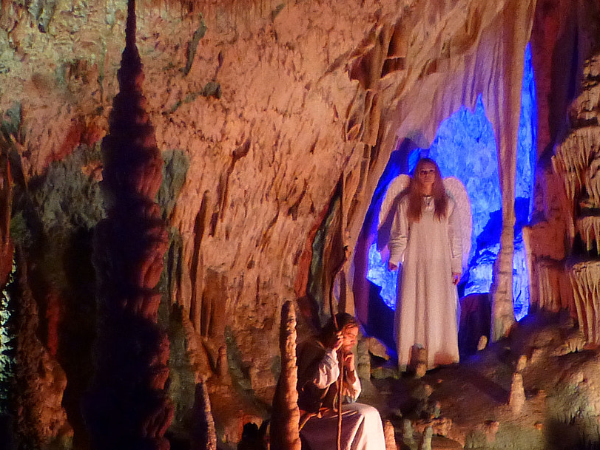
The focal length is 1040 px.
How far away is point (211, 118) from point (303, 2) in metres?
1.64

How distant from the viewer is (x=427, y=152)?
570 inches

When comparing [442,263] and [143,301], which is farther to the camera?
[442,263]

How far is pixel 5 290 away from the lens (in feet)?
32.9

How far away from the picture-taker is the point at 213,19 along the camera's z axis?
33.4 ft

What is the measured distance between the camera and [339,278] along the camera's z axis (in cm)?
1362

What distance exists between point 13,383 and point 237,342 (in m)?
3.18

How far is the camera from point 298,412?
9.14 m

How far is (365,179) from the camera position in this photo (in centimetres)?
1339

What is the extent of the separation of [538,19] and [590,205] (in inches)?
117

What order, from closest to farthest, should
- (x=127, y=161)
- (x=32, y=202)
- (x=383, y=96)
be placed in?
(x=127, y=161)
(x=32, y=202)
(x=383, y=96)

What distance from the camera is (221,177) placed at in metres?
11.7

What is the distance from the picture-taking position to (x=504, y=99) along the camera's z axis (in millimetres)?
13386

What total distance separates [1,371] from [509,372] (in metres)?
5.79

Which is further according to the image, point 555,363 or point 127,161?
point 555,363

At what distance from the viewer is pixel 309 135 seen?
39.8 feet

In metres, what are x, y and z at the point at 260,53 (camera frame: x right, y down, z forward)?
(-0.41, -1.77, 10.73)

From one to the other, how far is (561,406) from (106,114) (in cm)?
582

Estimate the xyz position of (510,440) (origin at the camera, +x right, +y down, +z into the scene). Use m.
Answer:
(2.31, 2.37, 11.45)

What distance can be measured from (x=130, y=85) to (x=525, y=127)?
27.6 ft

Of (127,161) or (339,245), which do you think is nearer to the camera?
(127,161)

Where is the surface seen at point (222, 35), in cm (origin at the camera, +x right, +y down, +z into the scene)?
(-77, -188, 1037)

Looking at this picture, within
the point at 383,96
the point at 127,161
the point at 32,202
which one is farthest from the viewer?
the point at 383,96
